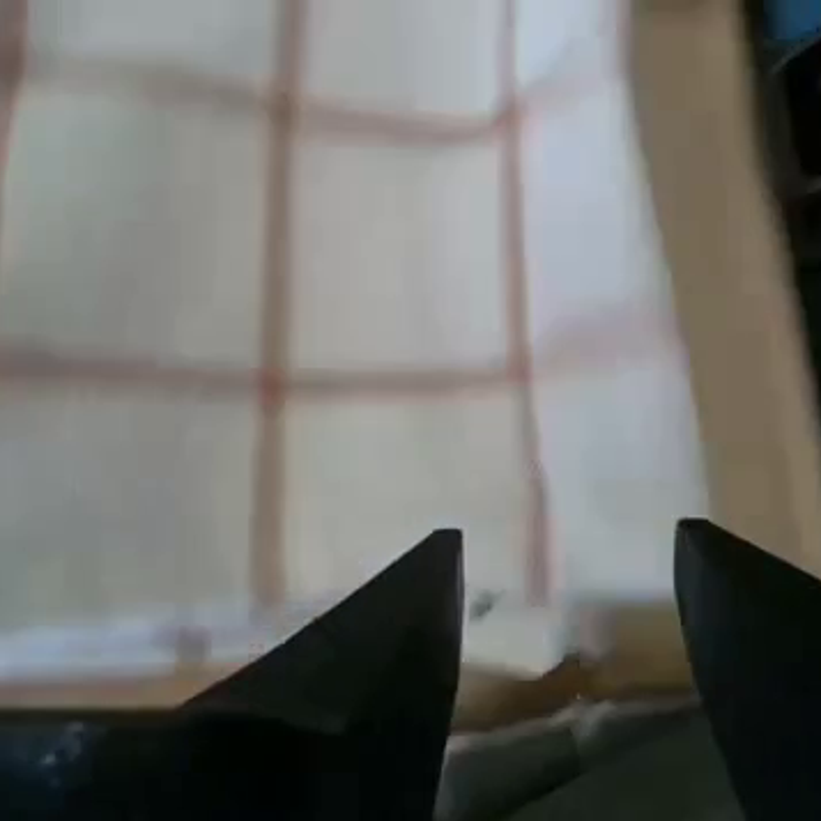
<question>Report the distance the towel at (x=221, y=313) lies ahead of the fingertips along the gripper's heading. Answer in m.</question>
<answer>0.068</answer>
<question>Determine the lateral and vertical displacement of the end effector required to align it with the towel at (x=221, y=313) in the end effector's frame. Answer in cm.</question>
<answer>7.5 to the left, 2.2 up</answer>
